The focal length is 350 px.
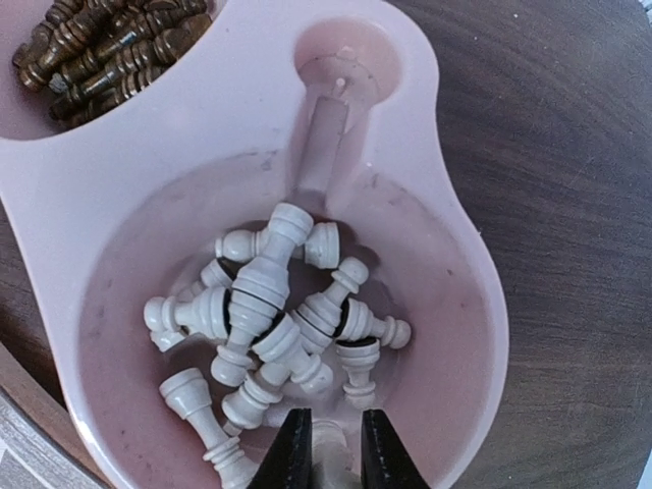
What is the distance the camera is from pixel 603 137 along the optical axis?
0.177m

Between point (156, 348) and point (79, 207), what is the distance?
57 mm

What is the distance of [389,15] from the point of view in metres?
0.097

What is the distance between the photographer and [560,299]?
0.525 ft

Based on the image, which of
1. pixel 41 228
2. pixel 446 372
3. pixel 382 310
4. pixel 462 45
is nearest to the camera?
pixel 41 228

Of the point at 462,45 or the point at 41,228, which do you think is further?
the point at 462,45

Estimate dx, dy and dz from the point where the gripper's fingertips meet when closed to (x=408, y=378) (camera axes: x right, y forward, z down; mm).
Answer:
(27, 28, -4)

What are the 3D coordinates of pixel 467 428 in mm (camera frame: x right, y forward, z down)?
(44, 94, 60)

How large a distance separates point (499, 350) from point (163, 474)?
114 mm

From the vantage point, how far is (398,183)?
93 millimetres

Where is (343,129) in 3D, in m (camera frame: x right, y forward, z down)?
(0.004, 0.115, -0.039)

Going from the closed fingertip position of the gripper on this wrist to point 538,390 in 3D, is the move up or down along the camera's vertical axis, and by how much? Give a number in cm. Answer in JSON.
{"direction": "down", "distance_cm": 2.7}

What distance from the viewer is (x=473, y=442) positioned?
9.2 cm

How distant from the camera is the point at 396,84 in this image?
0.321 ft

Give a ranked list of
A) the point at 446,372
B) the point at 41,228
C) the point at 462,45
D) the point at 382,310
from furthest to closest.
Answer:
the point at 462,45
the point at 382,310
the point at 446,372
the point at 41,228

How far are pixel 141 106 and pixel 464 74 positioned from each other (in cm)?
15.3

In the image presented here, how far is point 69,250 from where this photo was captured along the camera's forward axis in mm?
76

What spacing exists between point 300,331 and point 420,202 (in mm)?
54

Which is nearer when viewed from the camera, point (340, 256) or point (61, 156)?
point (61, 156)

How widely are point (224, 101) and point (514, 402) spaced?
7.40 inches

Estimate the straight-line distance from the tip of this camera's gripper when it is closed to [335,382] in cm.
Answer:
2.9

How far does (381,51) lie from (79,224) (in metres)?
0.105

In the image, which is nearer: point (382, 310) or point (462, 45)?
point (382, 310)

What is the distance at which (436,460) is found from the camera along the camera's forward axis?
0.308ft

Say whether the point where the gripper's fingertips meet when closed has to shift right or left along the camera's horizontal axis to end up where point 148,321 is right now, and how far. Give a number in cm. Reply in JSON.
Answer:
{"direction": "left", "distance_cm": 5.9}

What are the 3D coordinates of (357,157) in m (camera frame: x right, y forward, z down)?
(0.007, 0.095, -0.024)

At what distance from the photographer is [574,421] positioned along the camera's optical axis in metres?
0.159
